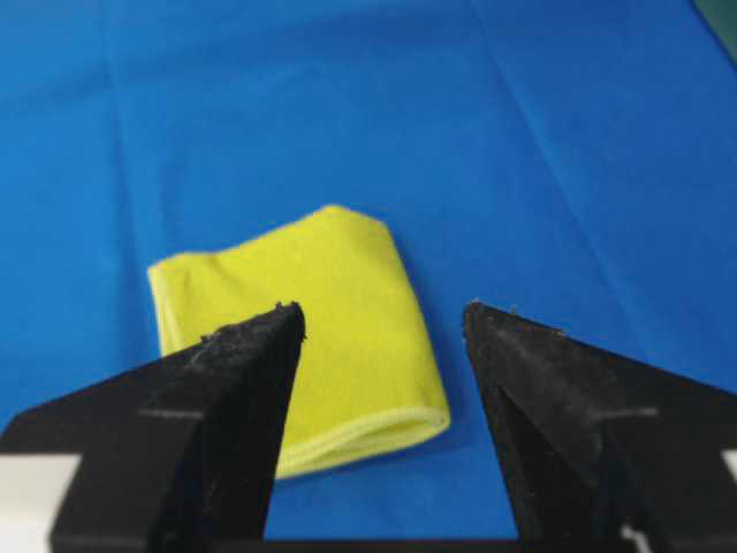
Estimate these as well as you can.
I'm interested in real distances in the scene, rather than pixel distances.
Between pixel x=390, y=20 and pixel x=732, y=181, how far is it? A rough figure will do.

About 11 inches, straight-line.

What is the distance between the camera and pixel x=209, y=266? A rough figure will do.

Its depth is about 17 inches.

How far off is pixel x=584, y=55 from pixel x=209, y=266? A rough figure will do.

They're about 12 inches apart.

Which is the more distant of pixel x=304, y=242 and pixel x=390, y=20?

I'd go with pixel x=390, y=20.

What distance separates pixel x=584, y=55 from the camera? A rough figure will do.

Approximately 21 inches.

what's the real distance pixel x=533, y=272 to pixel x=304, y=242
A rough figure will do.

Approximately 5 inches.

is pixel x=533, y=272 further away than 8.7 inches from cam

yes

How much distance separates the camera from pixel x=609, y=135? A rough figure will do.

About 20 inches from the camera.

